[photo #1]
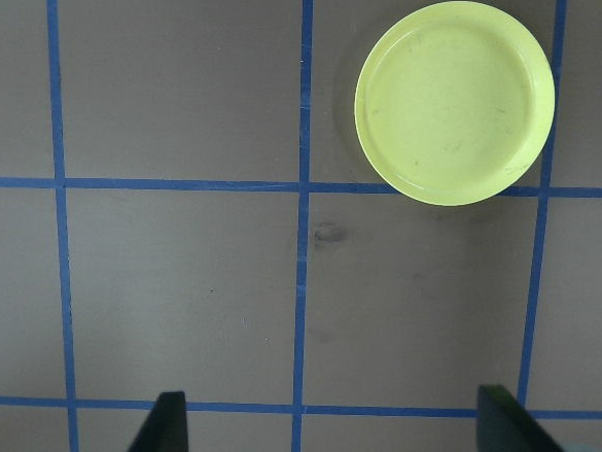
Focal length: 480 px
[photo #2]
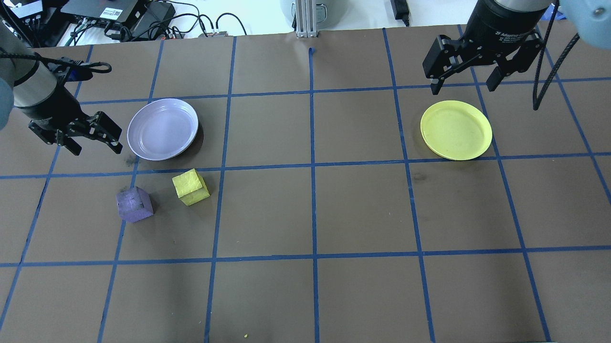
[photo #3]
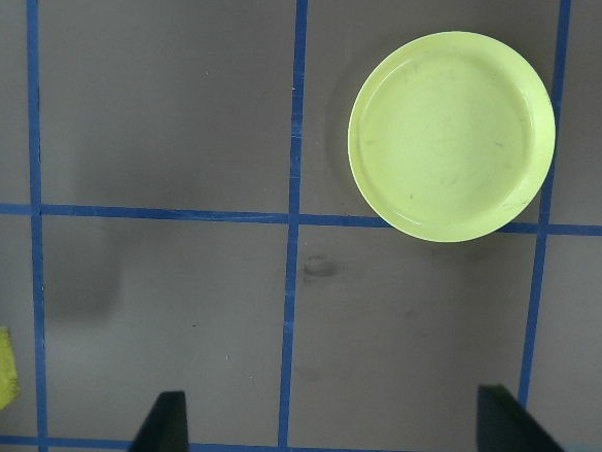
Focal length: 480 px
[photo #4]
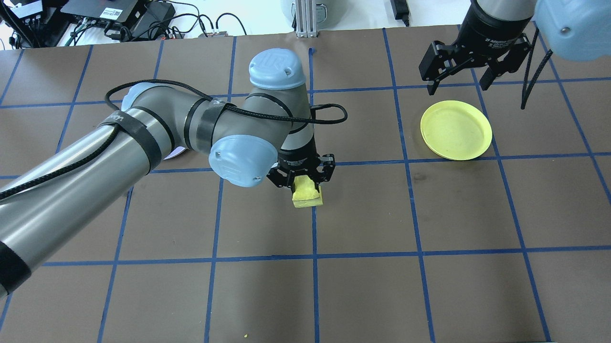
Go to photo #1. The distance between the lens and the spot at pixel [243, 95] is 459 mm.
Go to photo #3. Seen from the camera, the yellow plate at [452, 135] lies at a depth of 440 mm.
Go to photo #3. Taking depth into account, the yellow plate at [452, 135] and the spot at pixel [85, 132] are 339 mm apart.
